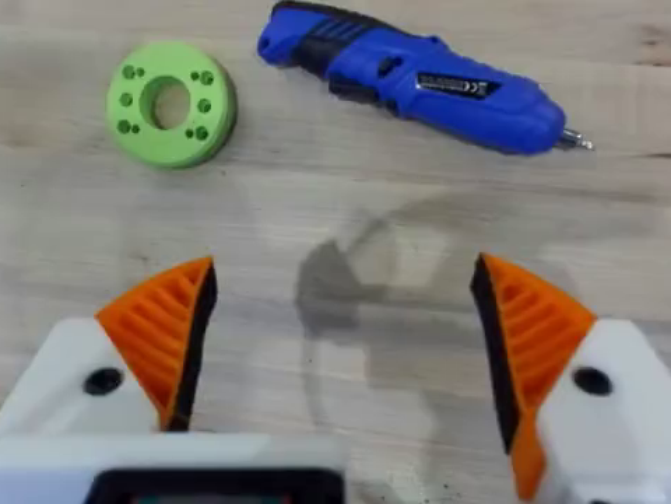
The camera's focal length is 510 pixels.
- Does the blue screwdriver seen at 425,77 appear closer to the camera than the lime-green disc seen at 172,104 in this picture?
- Yes
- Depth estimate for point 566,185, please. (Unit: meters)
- 0.348 meters
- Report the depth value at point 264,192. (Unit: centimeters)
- 37.3 centimeters
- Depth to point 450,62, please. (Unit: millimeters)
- 319 millimeters
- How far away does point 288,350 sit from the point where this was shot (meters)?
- 0.376 meters
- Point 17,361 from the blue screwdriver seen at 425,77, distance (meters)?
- 0.372 meters
